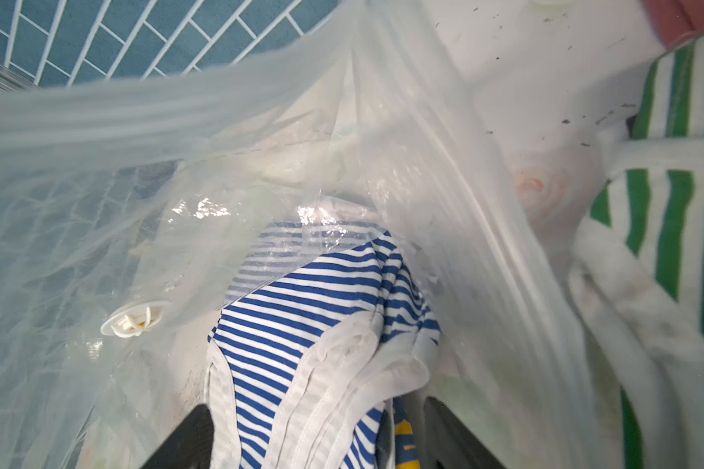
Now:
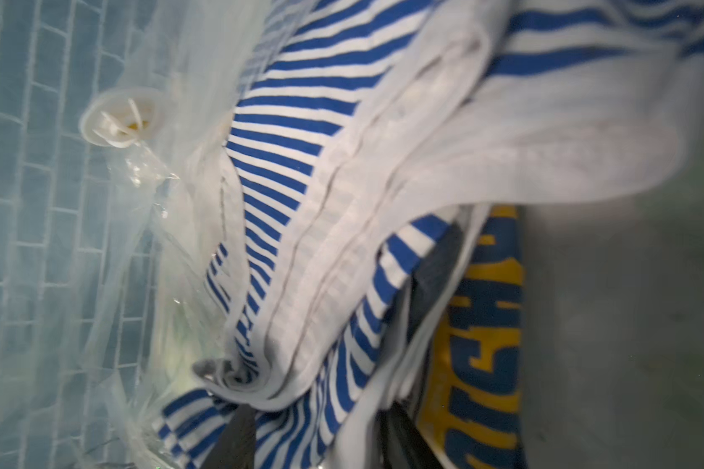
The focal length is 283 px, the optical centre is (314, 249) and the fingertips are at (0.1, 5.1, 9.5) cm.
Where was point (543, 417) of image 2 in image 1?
out of view
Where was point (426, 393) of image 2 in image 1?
out of view
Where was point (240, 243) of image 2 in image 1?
[231, 421]
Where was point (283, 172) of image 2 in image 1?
[273, 364]
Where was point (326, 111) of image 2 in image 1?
[302, 331]
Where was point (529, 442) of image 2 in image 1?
out of view
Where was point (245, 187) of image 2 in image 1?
[236, 373]
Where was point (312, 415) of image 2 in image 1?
out of view
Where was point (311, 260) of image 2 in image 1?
[302, 431]
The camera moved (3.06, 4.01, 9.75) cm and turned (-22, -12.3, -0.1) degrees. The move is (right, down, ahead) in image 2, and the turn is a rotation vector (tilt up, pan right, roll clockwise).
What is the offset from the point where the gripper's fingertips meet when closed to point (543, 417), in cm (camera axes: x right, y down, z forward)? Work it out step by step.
Match in image 1: out of view, so can't triangulate
Depth ~ 8.2 cm
Right of the camera ~ 6.7 cm
Down from the camera ~ 4.6 cm
Offset = (right, down, depth) - fingertips = (6.7, 4.6, 8.2) - (0.1, 5.1, 9.5) = (6.6, -0.5, -1.3) cm
Would closing now pinch that exact spot? no
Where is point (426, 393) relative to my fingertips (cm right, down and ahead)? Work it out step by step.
Match in image 1: out of view, so can't triangulate
Depth ~ 9.3 cm
Right of the camera ~ 3.7 cm
Down from the camera ~ 4.4 cm
Offset = (right, down, depth) - fingertips = (3.7, 4.4, 9.3) - (0.1, 5.1, 9.5) = (3.6, -0.7, -0.2) cm
Would closing now pinch that exact spot? maybe
